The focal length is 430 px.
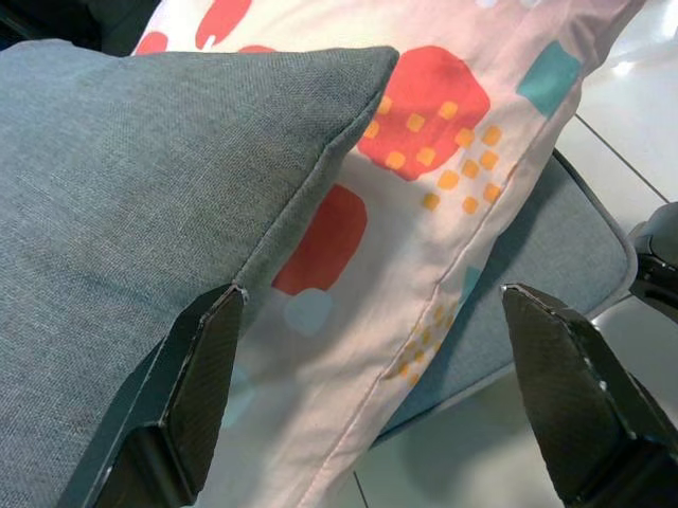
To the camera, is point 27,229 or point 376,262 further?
point 376,262

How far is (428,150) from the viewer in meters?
0.220

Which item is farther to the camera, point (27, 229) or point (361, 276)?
point (361, 276)

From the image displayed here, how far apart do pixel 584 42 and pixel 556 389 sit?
0.700 feet

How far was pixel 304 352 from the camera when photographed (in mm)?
223

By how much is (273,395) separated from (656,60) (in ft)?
2.754

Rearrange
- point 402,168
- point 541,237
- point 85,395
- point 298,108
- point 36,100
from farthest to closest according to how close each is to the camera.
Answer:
1. point 541,237
2. point 402,168
3. point 36,100
4. point 298,108
5. point 85,395

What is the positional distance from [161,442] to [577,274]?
287 millimetres

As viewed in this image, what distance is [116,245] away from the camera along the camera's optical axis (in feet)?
0.424

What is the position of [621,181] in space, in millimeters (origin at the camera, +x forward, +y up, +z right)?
(667, 111, 432)

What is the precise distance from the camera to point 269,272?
0.502 ft

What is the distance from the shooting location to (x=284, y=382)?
0.732 ft

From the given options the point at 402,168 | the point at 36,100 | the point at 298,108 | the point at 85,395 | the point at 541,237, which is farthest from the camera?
the point at 541,237

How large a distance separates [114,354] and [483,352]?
0.233m

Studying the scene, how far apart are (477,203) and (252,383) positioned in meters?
0.147

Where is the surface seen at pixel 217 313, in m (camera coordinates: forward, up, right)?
(0.093, -0.013, -0.026)

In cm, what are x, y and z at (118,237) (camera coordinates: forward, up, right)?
(13.0, 0.5, -6.6)

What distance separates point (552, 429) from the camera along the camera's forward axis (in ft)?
0.285

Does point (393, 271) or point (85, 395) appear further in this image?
point (393, 271)

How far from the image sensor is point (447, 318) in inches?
9.24

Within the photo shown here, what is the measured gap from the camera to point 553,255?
295mm

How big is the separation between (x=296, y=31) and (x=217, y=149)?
5.28 inches

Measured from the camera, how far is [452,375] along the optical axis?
0.970 feet
